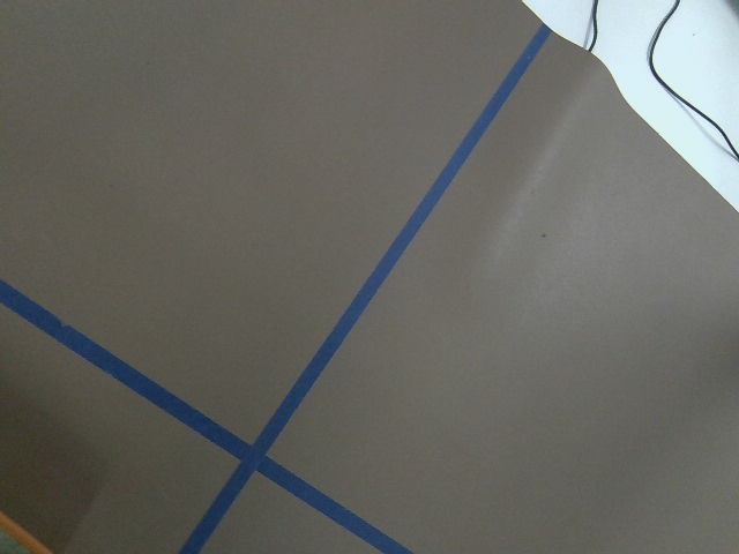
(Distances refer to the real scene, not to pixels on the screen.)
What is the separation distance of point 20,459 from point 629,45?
0.696 m

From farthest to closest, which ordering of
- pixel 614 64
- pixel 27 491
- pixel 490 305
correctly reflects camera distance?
pixel 614 64 → pixel 490 305 → pixel 27 491

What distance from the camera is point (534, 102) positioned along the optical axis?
1.392 feet

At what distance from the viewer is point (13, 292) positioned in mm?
293

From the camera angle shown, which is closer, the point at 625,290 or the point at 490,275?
the point at 490,275

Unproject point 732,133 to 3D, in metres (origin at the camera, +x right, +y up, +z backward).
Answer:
(0.446, 0.180, -0.655)

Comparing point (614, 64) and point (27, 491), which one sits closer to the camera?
point (27, 491)

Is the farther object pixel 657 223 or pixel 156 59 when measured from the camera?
pixel 657 223

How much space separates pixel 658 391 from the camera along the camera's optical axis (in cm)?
43.1

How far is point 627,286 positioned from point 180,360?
1.127 ft

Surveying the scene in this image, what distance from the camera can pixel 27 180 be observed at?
302 millimetres

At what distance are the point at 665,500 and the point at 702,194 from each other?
262mm

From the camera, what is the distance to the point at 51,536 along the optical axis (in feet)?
0.934

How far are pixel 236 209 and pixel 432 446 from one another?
7.99 inches

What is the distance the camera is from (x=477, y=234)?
0.393m

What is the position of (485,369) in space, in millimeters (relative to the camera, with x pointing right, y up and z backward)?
(83, -65, -382)

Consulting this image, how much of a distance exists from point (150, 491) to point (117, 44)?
10.50 inches

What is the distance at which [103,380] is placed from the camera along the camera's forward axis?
30.2 centimetres

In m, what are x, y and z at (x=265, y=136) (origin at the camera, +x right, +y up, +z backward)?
(-0.068, 0.093, -0.350)

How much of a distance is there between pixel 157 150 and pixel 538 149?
0.279 meters

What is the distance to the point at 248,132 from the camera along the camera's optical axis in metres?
0.347

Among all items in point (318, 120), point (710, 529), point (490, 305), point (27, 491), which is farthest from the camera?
point (710, 529)

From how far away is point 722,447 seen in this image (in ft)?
1.464
